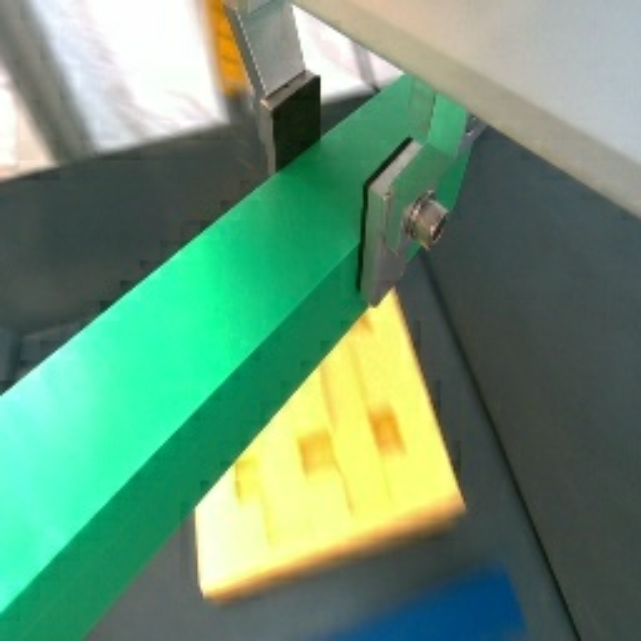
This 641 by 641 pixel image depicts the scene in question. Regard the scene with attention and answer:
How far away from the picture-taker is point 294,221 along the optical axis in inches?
5.27

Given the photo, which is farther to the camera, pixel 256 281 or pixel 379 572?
pixel 379 572

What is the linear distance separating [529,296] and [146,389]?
40.8 cm

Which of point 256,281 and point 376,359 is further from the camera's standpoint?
point 376,359

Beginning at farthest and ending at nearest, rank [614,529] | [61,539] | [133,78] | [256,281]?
[133,78] > [614,529] > [256,281] > [61,539]

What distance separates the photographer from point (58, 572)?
8.3 centimetres

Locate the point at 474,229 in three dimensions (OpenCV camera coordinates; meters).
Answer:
(0.192, -0.082, 0.465)

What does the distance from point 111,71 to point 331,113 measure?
26.5 cm

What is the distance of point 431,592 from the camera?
358 millimetres

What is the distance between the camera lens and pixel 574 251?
14.85 inches

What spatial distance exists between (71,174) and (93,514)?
15.67 inches

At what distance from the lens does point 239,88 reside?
44.2 cm

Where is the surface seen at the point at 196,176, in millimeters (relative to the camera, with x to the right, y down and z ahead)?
(-129, -119, 429)

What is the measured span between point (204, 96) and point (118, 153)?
14.2cm

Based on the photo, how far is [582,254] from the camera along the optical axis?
0.372 metres

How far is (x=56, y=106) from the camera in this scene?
0.437 m

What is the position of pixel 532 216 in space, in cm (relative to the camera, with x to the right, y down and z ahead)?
(23.3, -8.3, 41.4)

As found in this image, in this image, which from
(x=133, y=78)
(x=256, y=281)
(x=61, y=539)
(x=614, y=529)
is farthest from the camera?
(x=133, y=78)

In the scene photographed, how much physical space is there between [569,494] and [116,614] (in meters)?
0.426

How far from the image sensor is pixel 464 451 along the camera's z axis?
412mm

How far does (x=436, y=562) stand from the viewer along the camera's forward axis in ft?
1.209

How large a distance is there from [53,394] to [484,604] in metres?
0.345
